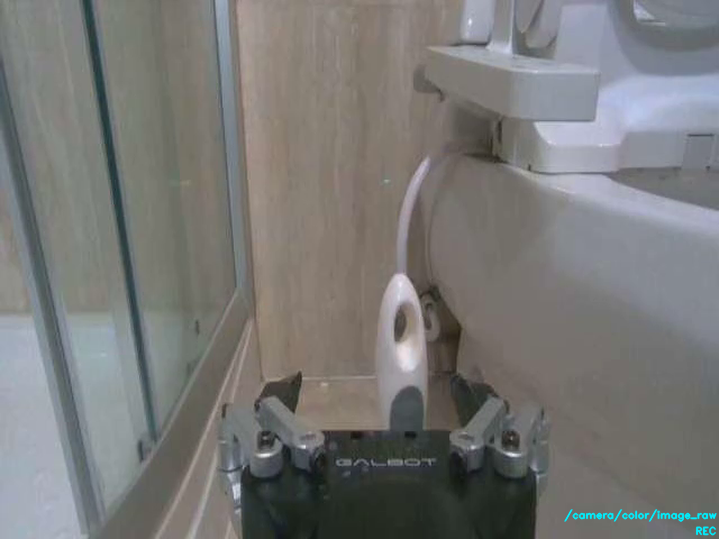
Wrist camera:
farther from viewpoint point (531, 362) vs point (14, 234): point (531, 362)
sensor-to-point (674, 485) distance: 27.1 cm
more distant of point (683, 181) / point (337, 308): point (337, 308)
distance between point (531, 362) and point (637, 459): 11.4 cm
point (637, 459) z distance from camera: 29.4 cm
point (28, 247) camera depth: 27.1 cm
